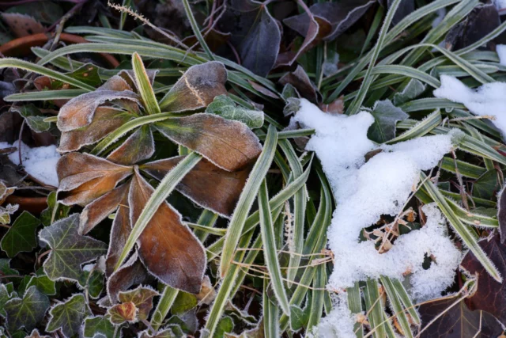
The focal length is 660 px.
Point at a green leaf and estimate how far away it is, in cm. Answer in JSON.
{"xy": [69, 249], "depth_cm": 46.4}
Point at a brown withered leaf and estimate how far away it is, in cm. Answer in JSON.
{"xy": [168, 241], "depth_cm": 44.3}
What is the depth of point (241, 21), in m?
0.602
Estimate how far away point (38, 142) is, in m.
0.547
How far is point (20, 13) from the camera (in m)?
0.606
